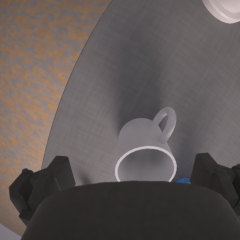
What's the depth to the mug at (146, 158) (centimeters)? The depth is 23 centimeters.
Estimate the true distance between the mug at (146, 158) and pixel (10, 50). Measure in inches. 57 inches or so.
